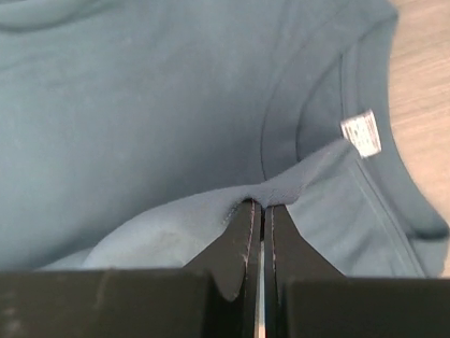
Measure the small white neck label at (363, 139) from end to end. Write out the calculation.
Actual size ≈ 3.0 cm
Endpoints: (355, 116), (369, 156)
Apparent size = sqrt((369 - 355)^2 + (156 - 116)^2) = 42 px
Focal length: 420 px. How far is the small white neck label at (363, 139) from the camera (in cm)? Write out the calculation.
Distance = focal length * actual size / apparent size = 420 * 3.0 / 42 = 30.0 cm
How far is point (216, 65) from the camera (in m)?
0.301
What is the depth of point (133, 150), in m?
0.316
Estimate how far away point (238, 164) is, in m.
0.309
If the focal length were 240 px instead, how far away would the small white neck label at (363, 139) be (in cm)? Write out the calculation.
Distance = focal length * actual size / apparent size = 240 * 3.0 / 42 = 17.1 cm
